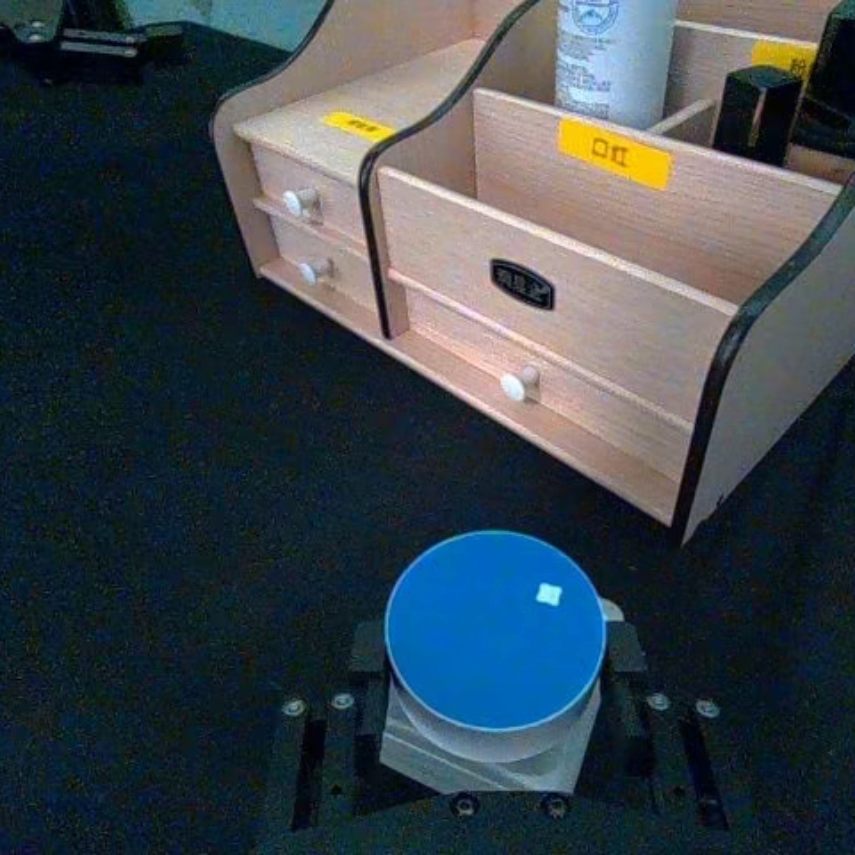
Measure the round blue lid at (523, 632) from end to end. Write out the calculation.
Real span: about 4.6 cm
Edge pixels: (385, 632), (604, 632)
Apparent span = 604 - 385 = 219 px
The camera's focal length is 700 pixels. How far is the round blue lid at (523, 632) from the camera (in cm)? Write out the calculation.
Depth = focal length * real span / apparent span = 700 * 4.6 / 219 = 14.7 cm
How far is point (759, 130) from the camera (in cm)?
24.3
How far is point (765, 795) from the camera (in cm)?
19.0
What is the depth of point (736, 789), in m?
0.118
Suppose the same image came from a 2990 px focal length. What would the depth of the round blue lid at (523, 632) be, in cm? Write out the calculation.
Depth = focal length * real span / apparent span = 2990 * 4.6 / 219 = 62.8 cm
